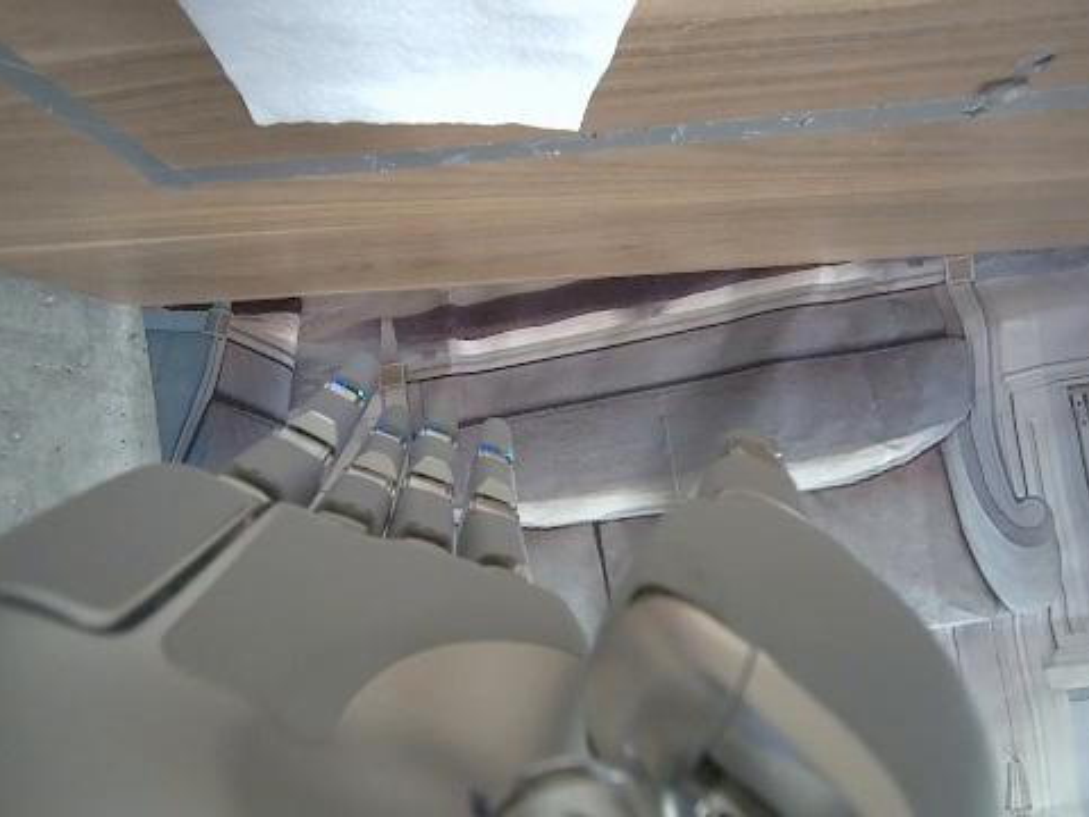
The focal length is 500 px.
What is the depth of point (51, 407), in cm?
46.3
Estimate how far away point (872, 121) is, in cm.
26.6
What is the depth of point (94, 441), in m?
0.511
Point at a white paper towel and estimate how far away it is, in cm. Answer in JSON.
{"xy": [332, 60], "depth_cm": 19.6}
